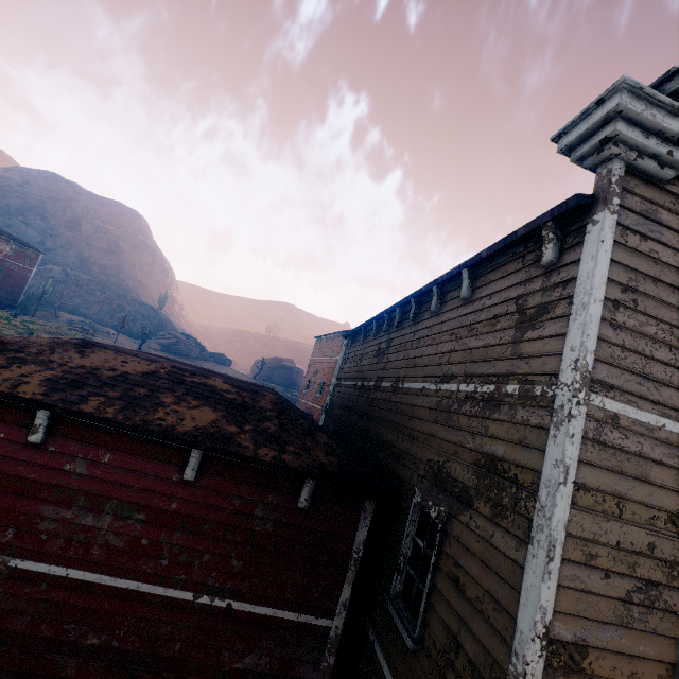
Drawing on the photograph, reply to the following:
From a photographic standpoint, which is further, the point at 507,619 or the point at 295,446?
the point at 295,446

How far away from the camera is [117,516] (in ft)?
16.0

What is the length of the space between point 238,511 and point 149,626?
186 cm

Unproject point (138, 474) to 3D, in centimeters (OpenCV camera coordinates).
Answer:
(-296, 199, 499)

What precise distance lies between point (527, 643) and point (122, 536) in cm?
511

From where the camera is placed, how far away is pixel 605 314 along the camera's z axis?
3.41 meters

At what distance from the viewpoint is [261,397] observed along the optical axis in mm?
7133

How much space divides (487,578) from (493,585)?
106 millimetres

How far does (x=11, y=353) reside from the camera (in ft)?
17.9

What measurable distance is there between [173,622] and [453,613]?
392 cm

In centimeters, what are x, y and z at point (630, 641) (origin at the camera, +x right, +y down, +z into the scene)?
(261, 271, 305)

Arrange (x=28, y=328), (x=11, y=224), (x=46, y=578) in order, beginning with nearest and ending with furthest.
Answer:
1. (x=46, y=578)
2. (x=28, y=328)
3. (x=11, y=224)

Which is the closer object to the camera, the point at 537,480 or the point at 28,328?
the point at 537,480

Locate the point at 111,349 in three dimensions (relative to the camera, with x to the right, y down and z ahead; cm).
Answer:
(-458, 20, 683)

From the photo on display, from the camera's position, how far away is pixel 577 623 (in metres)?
2.97

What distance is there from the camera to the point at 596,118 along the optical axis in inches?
142

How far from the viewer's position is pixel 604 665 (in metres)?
2.97

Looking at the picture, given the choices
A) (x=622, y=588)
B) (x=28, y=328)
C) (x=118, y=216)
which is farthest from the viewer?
(x=118, y=216)

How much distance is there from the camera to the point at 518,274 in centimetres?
464

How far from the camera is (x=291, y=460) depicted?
5332 millimetres

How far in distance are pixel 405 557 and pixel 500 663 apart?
7.12 feet

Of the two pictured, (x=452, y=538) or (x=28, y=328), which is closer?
(x=452, y=538)

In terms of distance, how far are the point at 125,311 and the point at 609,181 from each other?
63.9 metres
